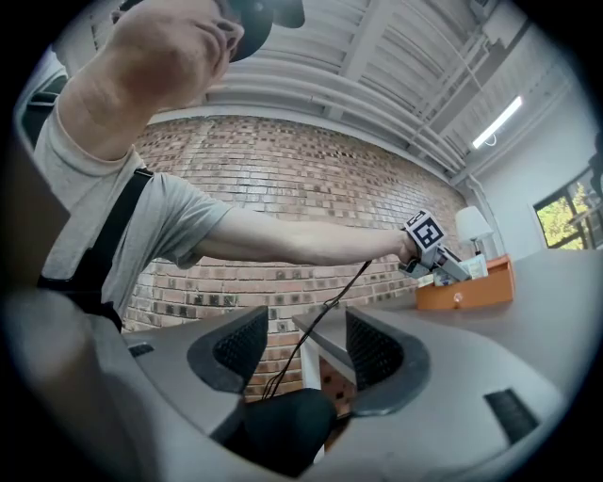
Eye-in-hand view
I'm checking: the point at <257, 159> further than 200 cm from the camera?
no
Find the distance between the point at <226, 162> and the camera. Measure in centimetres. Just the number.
73.9
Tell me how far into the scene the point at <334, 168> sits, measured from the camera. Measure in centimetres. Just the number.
96.4
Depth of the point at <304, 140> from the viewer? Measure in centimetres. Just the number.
101.2
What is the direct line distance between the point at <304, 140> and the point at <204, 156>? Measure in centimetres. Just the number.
74.9
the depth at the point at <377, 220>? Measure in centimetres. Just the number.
89.1
